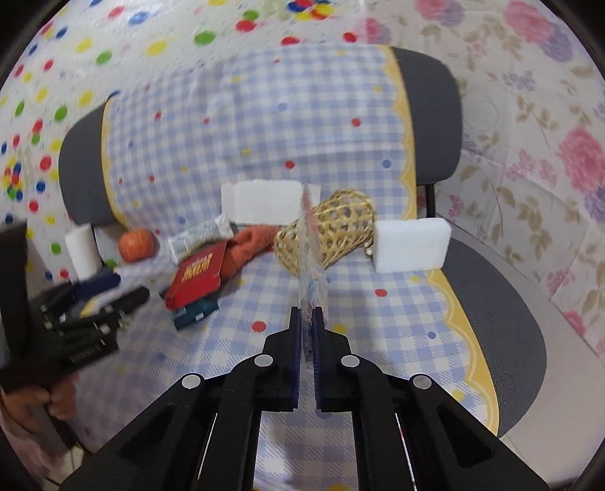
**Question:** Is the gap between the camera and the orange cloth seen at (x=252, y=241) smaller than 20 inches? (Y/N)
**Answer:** Y.

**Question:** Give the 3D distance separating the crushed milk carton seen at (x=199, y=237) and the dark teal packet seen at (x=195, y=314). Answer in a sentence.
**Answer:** It's about 4.9 inches.

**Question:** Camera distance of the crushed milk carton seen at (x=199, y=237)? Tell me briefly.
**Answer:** Around 12.4 inches.

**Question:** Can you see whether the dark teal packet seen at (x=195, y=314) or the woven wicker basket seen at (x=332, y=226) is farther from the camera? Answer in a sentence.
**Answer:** That's the woven wicker basket.

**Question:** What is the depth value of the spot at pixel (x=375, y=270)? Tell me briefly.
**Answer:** About 12.1 inches from the camera.

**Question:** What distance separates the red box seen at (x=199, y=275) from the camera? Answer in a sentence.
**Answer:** I'd estimate 9.3 inches.

